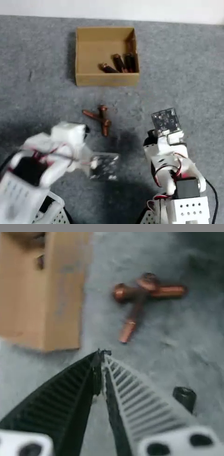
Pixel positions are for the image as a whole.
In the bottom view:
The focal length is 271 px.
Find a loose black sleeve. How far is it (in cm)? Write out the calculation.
Pixel: (184, 396)
Edges: (175, 387), (194, 404)
Span in the image = √((194 − 175)² + (404 − 387)²) = 25 px
Real span ≈ 1.9 cm
Depth = focal length × real span ÷ span in the image = 271 × 1.9 ÷ 25 = 20.6 cm
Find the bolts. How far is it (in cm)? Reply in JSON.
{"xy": [143, 297], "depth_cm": 23.8}
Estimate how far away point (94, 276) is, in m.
0.31
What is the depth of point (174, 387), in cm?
22.9
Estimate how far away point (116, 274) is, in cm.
28.4
